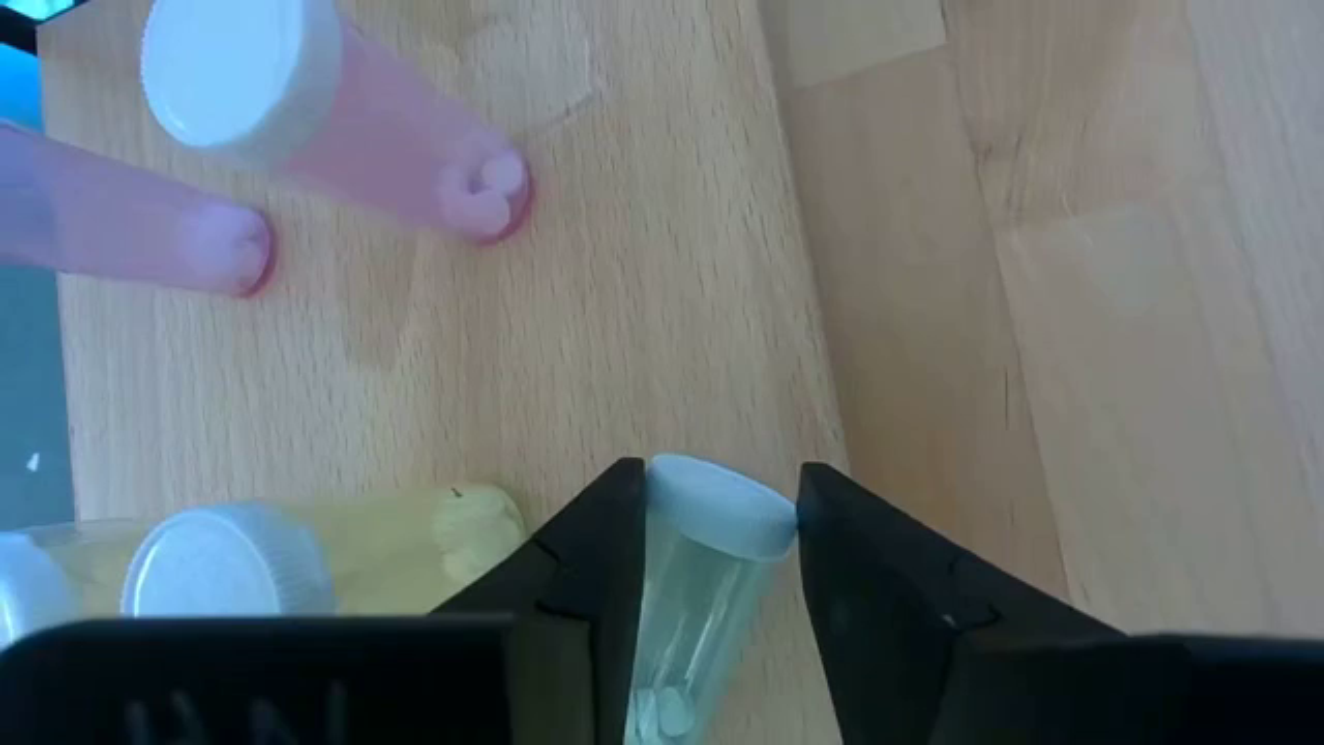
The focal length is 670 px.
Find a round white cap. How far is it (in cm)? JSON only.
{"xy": [729, 514], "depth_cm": 11.1}
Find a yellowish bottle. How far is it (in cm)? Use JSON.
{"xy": [369, 557], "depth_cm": 9.3}
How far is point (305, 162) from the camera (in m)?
0.092
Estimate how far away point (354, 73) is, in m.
0.090
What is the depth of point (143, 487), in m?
0.167
